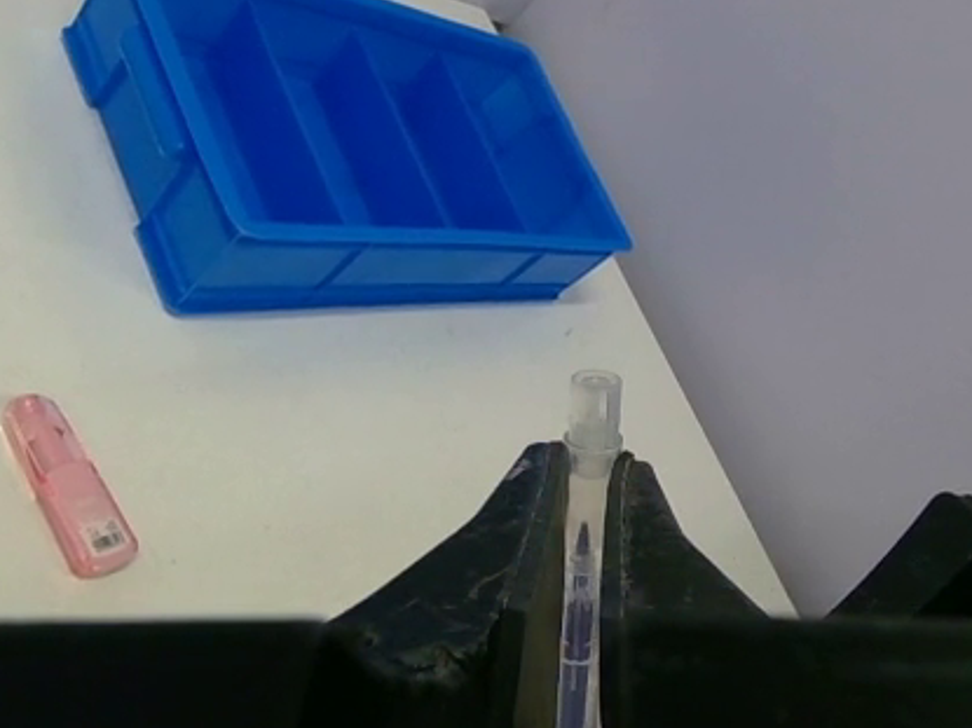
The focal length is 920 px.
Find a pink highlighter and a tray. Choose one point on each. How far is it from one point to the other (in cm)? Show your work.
Pink highlighter: at (66, 483), depth ≈ 38.7 cm
Tray: at (345, 261), depth ≈ 51.7 cm
Gap across the image ≈ 13.6 cm
Depth gap = 51.7 - 38.7 = 13.0 cm
Straight-line distance = √(gap across the image² + depth gap²) = √(13.6² + 13.0²) = 18.8 cm
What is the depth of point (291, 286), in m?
0.513
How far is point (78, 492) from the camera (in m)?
0.388
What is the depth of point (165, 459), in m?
0.436
